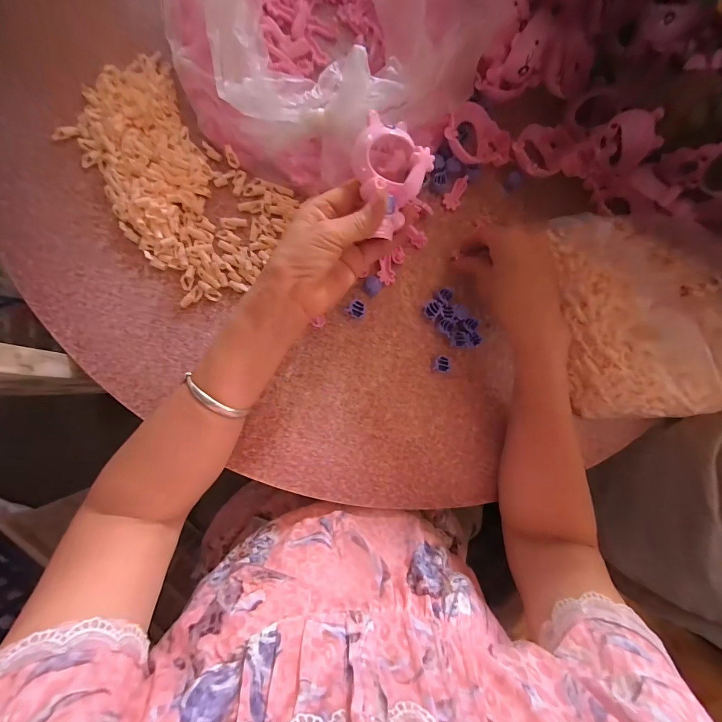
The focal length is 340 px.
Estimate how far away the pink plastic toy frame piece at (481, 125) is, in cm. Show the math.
Edge pixels: (452, 113), (503, 164)
True span ≈ 8.1 cm
Apparent span = √((503 - 452)² + (164 - 113)²) = 72 px
Distance = focal length × true span / apparent span = 340 × 8.1 / 72 = 38.2 cm
